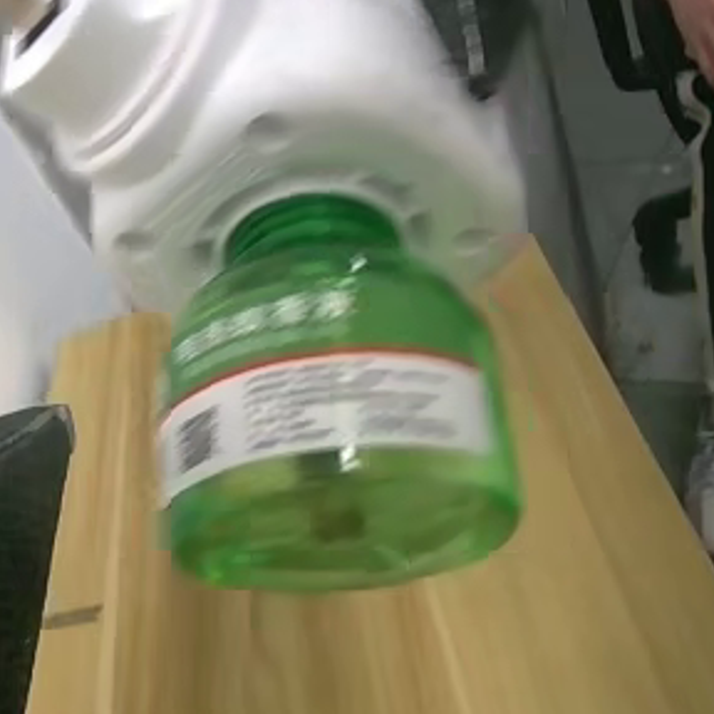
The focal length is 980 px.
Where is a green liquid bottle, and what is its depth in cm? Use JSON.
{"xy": [333, 427], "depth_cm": 9.6}
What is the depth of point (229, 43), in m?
0.112
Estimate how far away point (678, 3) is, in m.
0.830
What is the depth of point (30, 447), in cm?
8.8
